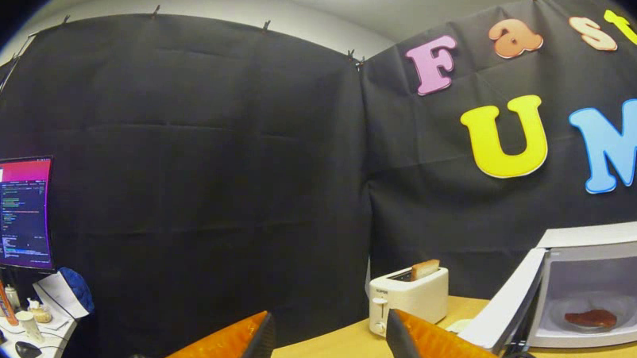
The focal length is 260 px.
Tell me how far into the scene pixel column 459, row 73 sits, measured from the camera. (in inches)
33.6 in.
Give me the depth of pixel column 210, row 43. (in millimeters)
856 mm.
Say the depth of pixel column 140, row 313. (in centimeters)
55.6 cm.
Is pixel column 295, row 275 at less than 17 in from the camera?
No.
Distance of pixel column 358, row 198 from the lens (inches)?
41.0 in.
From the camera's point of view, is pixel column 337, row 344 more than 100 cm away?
No.
